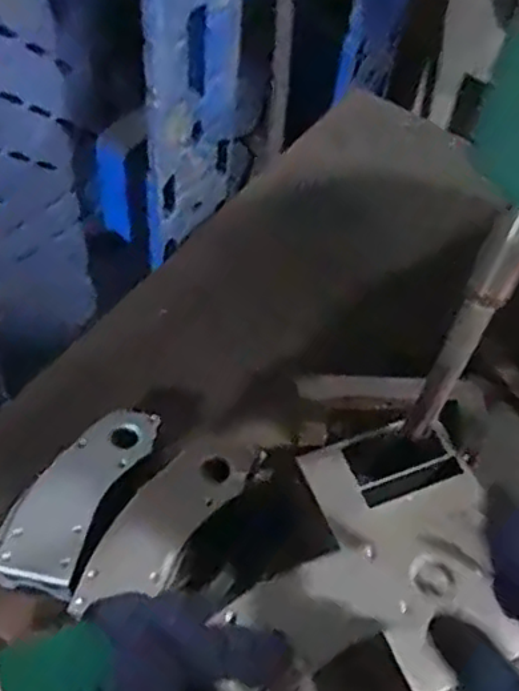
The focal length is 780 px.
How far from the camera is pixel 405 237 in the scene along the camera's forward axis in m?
0.842

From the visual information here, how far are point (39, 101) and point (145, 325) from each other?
32.5cm

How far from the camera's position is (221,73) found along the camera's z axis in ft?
3.163

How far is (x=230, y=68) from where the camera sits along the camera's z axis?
971 mm

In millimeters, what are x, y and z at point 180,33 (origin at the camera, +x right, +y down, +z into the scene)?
(-85, -332, 861)

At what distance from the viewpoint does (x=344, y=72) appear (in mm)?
1242

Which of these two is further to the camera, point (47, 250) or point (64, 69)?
point (47, 250)

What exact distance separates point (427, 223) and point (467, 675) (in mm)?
594

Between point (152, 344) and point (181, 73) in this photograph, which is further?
point (181, 73)

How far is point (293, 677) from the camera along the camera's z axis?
0.421 m

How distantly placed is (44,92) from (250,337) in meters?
0.386

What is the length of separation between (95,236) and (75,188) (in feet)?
0.300

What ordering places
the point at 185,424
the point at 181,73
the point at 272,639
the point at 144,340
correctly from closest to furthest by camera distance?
the point at 272,639, the point at 185,424, the point at 144,340, the point at 181,73

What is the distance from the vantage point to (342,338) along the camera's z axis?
2.723 ft

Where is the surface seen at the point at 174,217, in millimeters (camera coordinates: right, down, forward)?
(-113, -171, 1064)

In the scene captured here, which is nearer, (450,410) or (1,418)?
(450,410)

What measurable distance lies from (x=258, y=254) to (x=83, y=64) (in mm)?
328

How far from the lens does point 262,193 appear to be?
2.818 ft

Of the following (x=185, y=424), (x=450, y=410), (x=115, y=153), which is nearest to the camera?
(x=450, y=410)

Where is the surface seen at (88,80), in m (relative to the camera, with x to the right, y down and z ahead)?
(-0.206, -0.318, 0.966)

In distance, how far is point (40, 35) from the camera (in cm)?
88.2

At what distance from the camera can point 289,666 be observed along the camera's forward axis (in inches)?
16.62

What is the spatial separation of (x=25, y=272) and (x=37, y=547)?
555mm
